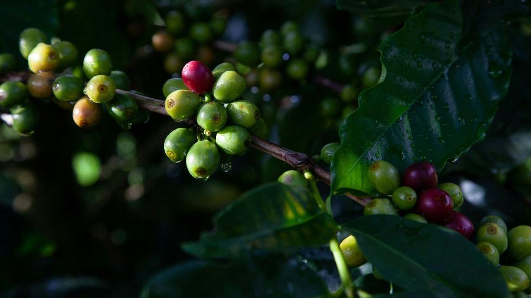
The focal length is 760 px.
the red coffee cherry @ 197,77 width across (inches)	0.5
estimated width of the ripe red berry @ 435,205 (inches)	0.6
width of the coffee cherry cluster @ 209,117 (inches)	1.7
camera-to-shaded leaf @ 266,223 distance (inches)	11.7
viewer distance to the ripe red berry @ 435,205 (inches)	12.8
